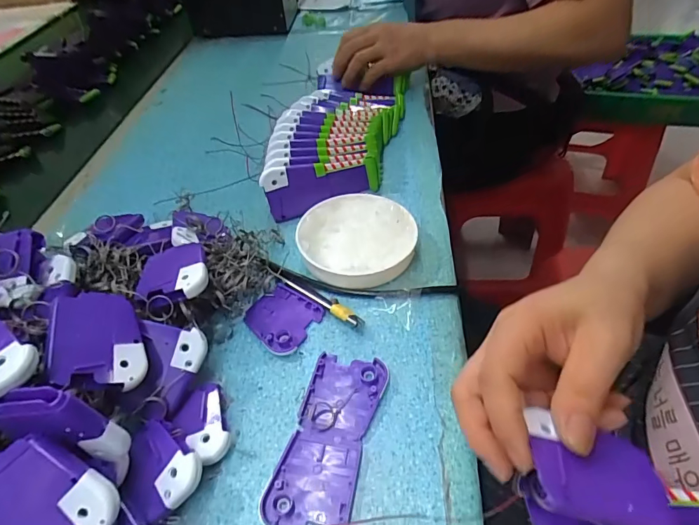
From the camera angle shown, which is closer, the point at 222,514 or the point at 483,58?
the point at 222,514

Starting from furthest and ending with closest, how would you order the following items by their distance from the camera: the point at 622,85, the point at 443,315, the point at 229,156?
1. the point at 622,85
2. the point at 229,156
3. the point at 443,315

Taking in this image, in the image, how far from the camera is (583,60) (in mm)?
599

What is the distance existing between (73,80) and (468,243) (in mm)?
1107

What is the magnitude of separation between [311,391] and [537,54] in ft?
1.765

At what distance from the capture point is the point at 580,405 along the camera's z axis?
0.206m

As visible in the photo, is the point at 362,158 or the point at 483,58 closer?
the point at 362,158

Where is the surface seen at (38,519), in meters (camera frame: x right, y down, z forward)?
(-0.154, 0.128, 0.211)

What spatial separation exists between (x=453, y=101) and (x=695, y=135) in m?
0.733

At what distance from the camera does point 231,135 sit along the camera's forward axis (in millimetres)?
542

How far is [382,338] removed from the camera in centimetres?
33.2

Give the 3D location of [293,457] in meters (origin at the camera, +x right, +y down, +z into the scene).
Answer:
(-0.036, 0.127, 0.277)

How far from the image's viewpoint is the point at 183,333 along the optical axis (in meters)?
0.293

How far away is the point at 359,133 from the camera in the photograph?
0.481m

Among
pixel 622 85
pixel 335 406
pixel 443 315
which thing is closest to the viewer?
pixel 335 406

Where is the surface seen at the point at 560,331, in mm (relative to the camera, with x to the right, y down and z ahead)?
(111, 37, 224)

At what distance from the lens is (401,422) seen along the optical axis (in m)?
0.290

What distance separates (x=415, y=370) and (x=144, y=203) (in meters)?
0.337

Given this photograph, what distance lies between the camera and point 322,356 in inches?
12.64

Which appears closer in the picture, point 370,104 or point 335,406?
point 335,406

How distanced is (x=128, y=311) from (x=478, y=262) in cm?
121.9

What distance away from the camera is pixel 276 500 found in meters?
0.256

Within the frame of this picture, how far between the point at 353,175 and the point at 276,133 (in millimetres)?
100
